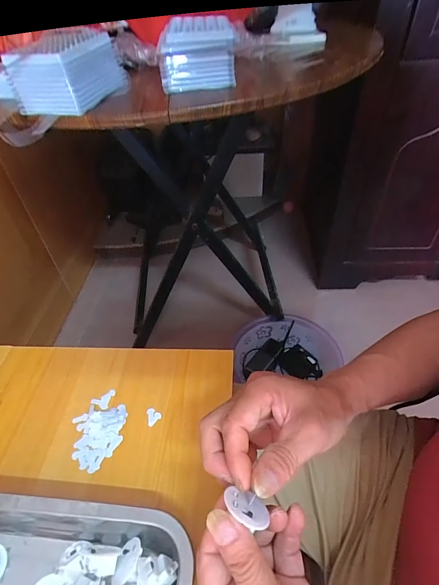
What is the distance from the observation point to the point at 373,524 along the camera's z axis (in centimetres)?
33.9

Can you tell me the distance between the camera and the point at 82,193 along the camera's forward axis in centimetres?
113.3

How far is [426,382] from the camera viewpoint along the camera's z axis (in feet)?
1.119

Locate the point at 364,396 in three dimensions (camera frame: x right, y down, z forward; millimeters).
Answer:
(130, 93, 299)

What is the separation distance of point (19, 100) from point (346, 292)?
105.9 centimetres

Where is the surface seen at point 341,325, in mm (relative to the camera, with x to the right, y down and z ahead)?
(420, 114, 1149)

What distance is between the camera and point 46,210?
3.583 feet

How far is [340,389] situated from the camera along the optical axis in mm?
287

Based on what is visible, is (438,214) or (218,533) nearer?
(218,533)

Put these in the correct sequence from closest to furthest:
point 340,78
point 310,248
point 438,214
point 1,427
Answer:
point 1,427 < point 340,78 < point 438,214 < point 310,248

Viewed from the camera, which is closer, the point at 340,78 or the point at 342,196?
the point at 340,78

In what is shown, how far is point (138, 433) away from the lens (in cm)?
35.4

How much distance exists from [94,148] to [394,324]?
3.698ft

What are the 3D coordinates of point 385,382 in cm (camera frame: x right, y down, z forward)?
(15.6, 8.5, 31.5)

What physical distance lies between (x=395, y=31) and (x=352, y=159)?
10.19 inches

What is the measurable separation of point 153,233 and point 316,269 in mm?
671

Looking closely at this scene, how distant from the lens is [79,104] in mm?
404

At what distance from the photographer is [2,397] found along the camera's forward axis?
1.285ft

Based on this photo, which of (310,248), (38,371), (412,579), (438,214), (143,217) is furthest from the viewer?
(143,217)

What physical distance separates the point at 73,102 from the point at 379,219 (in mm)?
893

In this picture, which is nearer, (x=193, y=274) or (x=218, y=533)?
(x=218, y=533)

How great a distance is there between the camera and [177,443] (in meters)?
0.343

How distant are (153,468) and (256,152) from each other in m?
1.320
